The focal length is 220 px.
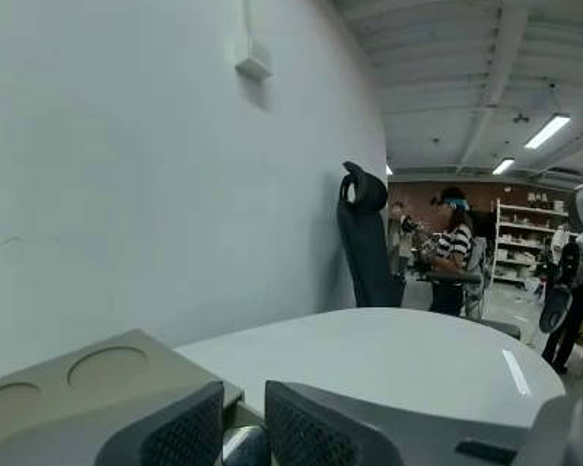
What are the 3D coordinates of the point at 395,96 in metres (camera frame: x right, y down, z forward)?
(1.345, -1.743, 2.632)

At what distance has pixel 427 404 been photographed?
0.596 ft

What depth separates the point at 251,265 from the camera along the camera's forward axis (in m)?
0.48

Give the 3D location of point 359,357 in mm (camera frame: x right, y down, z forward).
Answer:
(103, 171, 280)

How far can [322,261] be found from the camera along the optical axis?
0.79m

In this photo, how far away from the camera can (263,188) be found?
513mm

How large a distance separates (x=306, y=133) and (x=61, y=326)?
76.2 centimetres

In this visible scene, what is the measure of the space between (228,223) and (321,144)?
524 mm

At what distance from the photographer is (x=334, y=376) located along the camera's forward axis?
23.6cm

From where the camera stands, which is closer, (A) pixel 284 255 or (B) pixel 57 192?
(B) pixel 57 192

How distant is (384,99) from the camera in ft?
8.91

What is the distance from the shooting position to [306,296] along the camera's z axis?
2.285 feet

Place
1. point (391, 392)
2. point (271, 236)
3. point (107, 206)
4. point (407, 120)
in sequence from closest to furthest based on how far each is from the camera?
1. point (391, 392)
2. point (107, 206)
3. point (271, 236)
4. point (407, 120)

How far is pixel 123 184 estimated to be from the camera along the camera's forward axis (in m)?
0.25

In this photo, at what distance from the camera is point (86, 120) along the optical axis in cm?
20.6

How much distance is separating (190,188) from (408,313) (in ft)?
1.66

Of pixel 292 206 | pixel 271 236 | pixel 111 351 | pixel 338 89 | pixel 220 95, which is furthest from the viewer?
pixel 338 89

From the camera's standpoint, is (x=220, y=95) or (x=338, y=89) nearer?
(x=220, y=95)

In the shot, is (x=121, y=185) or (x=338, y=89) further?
(x=338, y=89)

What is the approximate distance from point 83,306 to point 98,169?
0.605ft

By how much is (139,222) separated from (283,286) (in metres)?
0.41

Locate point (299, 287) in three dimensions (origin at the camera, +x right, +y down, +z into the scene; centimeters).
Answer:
(2.7, 16.4, 65.7)

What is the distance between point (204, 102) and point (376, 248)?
28.67 inches
